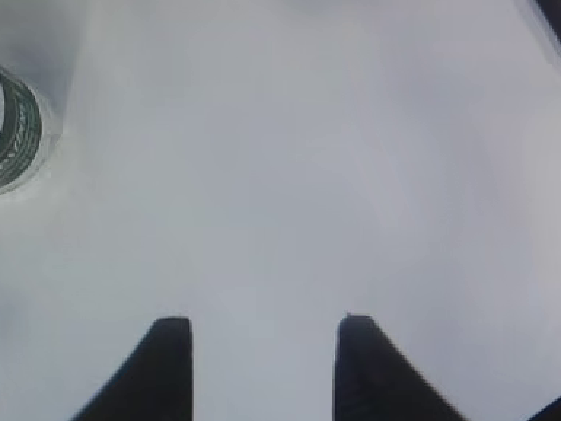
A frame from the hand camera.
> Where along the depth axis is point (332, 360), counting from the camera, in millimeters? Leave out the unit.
362
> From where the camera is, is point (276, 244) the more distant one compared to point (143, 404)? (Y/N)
Y
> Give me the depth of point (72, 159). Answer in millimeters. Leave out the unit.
357
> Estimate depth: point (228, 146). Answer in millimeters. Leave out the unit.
362
